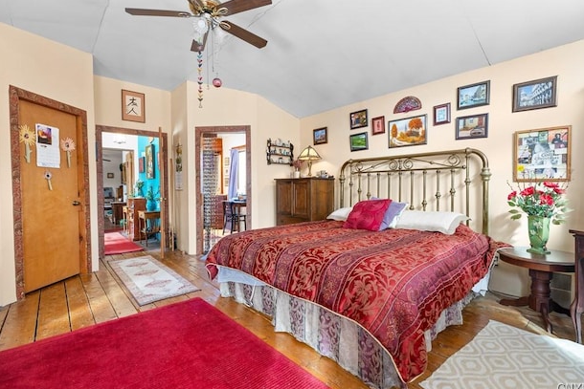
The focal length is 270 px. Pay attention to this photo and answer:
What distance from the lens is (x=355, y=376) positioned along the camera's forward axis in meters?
1.55

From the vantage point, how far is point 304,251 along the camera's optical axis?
186 cm

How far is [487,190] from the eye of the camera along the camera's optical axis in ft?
8.99

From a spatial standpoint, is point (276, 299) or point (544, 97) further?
point (544, 97)

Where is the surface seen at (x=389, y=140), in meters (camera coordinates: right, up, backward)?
(1.27, 0.71, -3.57)

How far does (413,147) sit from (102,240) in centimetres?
456

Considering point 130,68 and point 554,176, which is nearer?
point 554,176

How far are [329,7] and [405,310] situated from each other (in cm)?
255

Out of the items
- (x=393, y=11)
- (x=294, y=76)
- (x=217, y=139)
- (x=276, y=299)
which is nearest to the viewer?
(x=276, y=299)

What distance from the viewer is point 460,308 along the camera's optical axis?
2168 mm

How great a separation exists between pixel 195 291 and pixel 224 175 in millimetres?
5479

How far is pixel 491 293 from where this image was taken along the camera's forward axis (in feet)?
8.97

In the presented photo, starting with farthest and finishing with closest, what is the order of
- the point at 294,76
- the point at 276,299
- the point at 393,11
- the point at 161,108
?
the point at 161,108 > the point at 294,76 > the point at 393,11 > the point at 276,299

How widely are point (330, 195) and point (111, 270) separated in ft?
10.2

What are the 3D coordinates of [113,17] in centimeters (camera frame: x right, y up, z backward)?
(-187, 185, -283)

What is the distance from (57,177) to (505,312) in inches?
185

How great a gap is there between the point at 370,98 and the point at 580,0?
1997mm

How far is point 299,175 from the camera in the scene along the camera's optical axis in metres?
4.52

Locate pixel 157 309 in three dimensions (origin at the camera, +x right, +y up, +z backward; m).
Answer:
(-1.17, -1.00, -2.35)

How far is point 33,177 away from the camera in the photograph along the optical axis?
280 centimetres

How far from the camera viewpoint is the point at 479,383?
1.48 m

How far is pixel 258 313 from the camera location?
2316mm

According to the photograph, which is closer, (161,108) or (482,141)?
(482,141)
